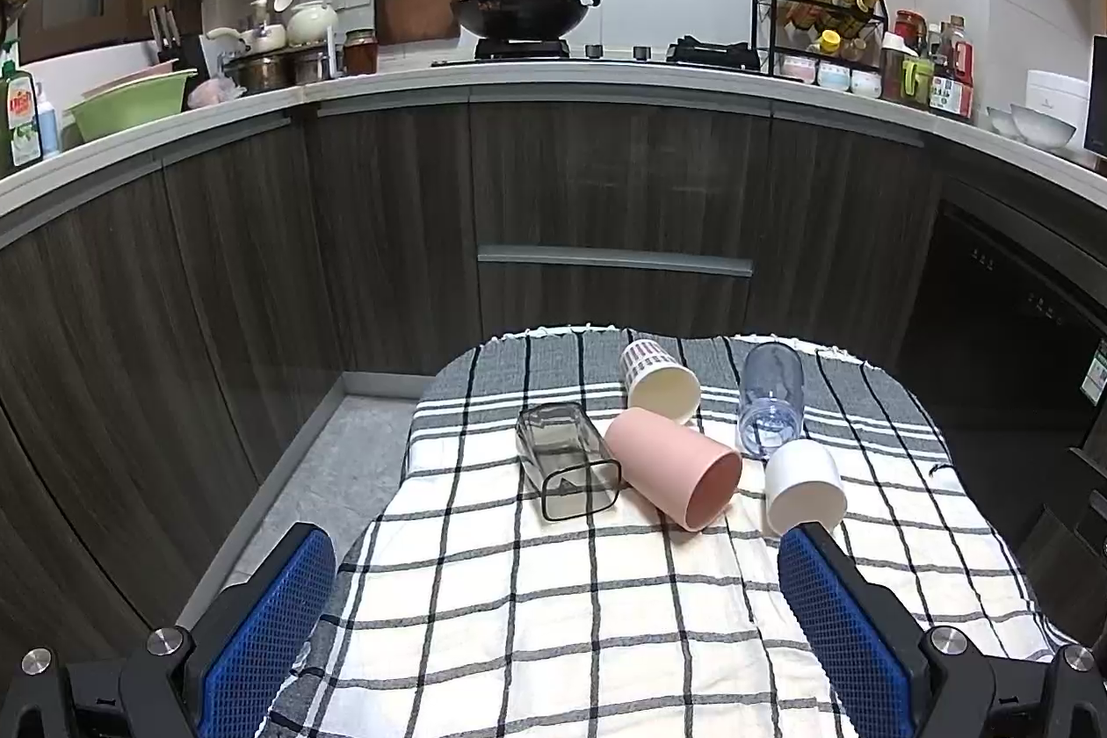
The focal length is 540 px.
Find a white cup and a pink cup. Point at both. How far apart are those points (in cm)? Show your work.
White cup: at (804, 489), depth ≈ 38.3 cm
Pink cup: at (686, 473), depth ≈ 39.5 cm
Gap in the image plane ≈ 9.6 cm
Depth gap = 39.5 - 38.3 = 1.2 cm
Straight-line distance = sqrt(gap in the image plane^2 + depth gap^2) = sqrt(9.6^2 + 1.2^2) = 9.7 cm
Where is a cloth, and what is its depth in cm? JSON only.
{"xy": [520, 712], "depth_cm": 28.9}
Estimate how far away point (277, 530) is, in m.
1.010
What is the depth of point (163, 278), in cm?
66.8
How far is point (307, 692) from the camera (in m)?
0.282
